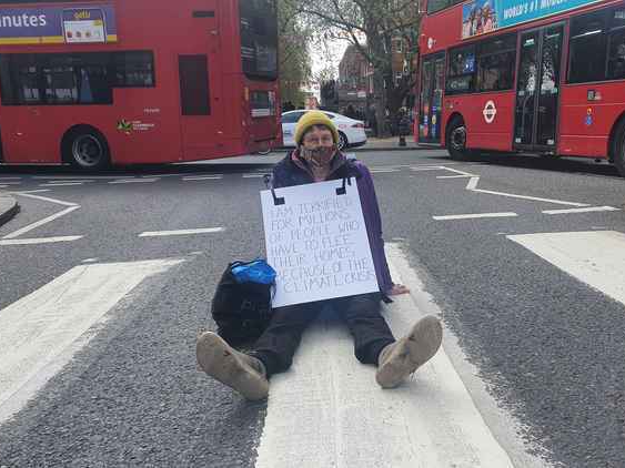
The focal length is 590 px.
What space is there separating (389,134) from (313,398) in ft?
96.0

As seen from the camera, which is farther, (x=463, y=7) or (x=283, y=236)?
(x=463, y=7)

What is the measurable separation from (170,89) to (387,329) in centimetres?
1091

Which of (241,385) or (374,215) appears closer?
(241,385)

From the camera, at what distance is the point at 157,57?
12.6 metres

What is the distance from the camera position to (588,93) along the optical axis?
411 inches

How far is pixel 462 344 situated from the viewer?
3.15 metres

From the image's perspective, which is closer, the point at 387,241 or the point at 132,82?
the point at 387,241

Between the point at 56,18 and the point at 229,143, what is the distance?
4.51 m

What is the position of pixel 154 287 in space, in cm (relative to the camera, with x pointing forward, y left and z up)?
(449, 118, -40)

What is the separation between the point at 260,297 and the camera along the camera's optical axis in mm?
3172

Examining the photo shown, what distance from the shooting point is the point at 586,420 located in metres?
2.31

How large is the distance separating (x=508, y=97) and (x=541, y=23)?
1.63 metres

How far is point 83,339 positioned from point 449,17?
1377 cm

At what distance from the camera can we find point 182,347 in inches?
130

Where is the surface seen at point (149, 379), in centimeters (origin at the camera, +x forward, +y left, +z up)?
(290, 79, -71)

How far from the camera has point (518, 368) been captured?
2.82 metres

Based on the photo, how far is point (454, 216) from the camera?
22.8 feet

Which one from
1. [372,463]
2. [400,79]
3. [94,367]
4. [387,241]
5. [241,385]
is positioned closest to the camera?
[372,463]

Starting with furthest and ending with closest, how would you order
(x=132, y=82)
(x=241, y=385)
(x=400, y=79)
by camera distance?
(x=400, y=79) > (x=132, y=82) > (x=241, y=385)

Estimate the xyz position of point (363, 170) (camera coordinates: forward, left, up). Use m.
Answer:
(3.65, -0.32, 0.40)

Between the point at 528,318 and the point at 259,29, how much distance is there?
11075 mm

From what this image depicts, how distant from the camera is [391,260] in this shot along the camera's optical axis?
5.02 meters
